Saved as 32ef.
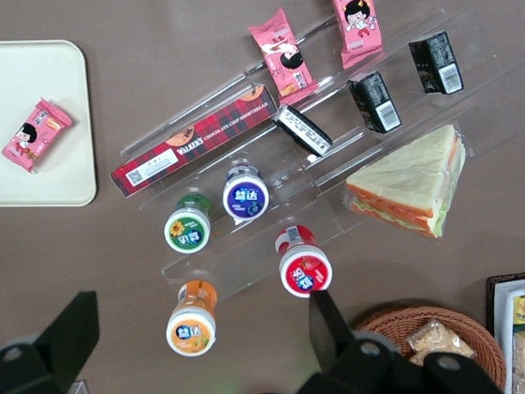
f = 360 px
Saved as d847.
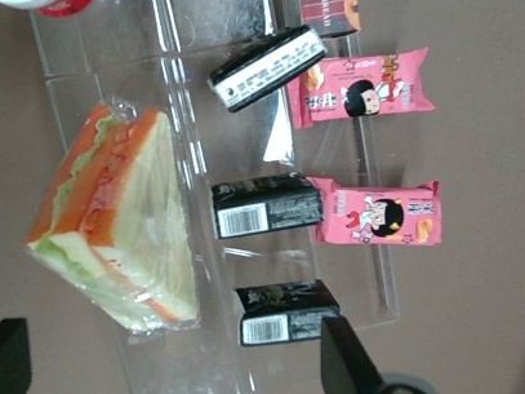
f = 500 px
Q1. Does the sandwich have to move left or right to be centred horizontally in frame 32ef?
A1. left

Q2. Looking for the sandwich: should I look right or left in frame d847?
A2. left

